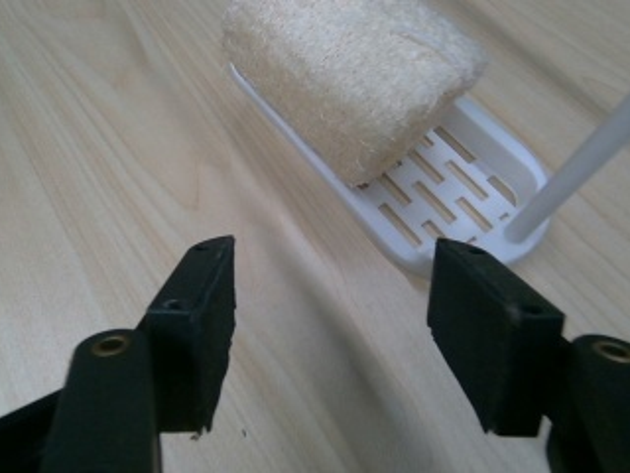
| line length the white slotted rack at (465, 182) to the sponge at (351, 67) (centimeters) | 7.4 |
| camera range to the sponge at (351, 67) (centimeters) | 13.4 |
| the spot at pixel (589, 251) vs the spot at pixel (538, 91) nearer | spot at pixel (589, 251) |
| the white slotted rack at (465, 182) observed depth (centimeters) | 17.9 |
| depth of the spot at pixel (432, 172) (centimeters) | 18.2 |
